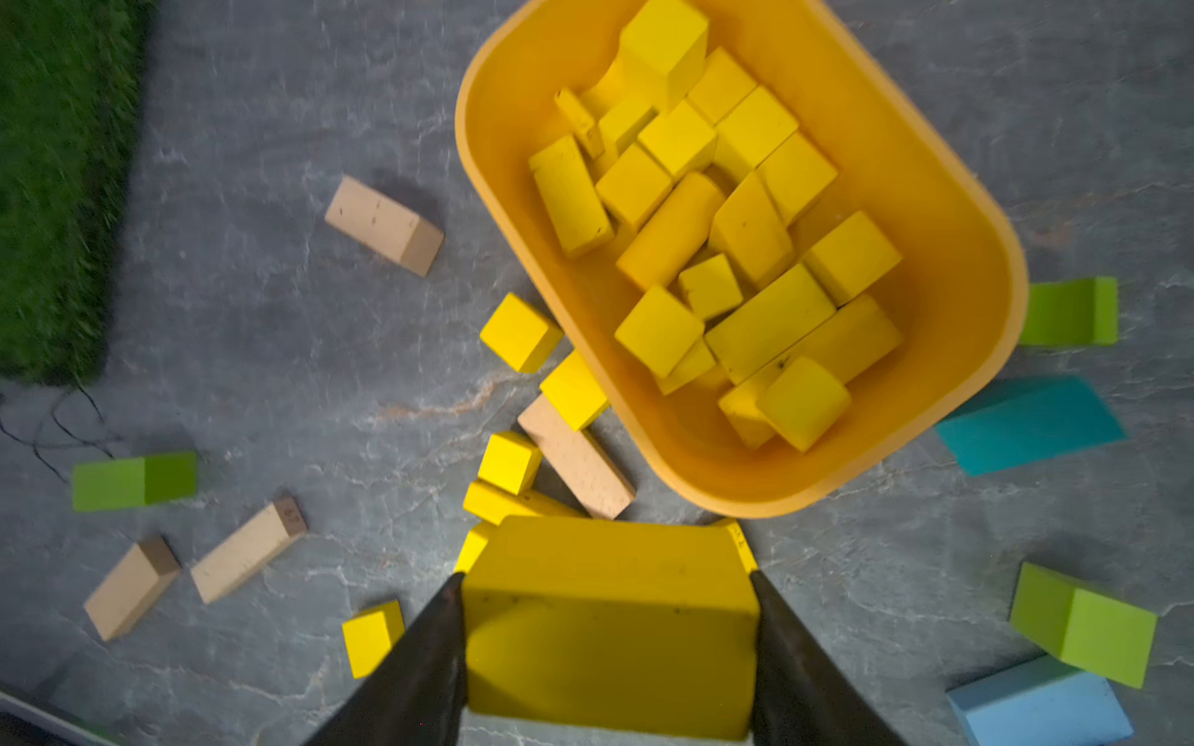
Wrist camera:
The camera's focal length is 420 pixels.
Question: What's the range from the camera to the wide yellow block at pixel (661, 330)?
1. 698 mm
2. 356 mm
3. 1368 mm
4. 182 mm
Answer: 4

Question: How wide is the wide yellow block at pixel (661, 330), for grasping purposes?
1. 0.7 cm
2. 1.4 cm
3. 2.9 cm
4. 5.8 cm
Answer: 3

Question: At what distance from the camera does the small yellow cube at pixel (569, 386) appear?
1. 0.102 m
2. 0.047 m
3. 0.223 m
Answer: 3

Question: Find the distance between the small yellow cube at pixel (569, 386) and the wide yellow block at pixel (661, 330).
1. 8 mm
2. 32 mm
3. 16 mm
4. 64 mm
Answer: 4

